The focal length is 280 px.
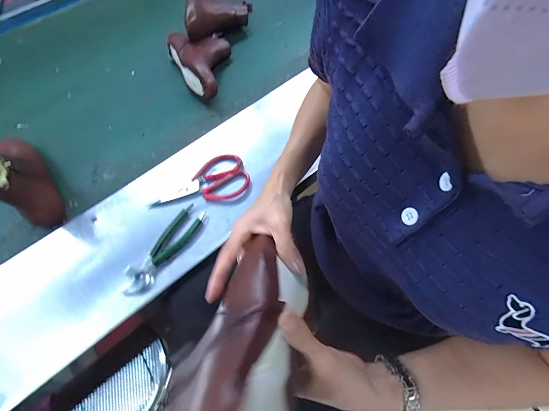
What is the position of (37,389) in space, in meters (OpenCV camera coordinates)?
(-0.361, 0.281, 0.423)

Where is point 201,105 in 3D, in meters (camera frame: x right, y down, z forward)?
(-0.184, -0.251, 0.709)

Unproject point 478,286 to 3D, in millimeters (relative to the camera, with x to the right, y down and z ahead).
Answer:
(136, 54, 185)

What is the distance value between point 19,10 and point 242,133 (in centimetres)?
80.7

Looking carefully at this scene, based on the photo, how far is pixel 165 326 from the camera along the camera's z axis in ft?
2.574

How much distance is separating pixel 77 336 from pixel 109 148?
1.337ft

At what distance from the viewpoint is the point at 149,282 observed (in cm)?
49.7

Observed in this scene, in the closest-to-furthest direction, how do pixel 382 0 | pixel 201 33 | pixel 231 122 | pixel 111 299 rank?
pixel 382 0, pixel 111 299, pixel 231 122, pixel 201 33

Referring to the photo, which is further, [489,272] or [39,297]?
[39,297]

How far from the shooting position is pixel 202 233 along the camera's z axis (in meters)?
0.526

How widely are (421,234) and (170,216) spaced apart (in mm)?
460

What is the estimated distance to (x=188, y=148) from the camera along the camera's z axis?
1.996ft

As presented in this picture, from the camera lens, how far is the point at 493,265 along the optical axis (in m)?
0.179

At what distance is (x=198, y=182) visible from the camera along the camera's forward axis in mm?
577

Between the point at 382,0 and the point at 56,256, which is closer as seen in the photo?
the point at 382,0

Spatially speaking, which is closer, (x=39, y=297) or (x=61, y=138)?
(x=39, y=297)

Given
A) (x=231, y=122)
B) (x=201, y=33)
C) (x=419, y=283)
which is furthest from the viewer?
(x=201, y=33)

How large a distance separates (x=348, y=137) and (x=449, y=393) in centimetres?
26.5

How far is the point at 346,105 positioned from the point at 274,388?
8.96 inches

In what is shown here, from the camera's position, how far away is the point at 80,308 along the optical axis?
1.550ft

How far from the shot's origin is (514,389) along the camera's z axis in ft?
0.875

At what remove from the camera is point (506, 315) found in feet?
0.591

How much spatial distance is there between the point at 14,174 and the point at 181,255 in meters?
0.313
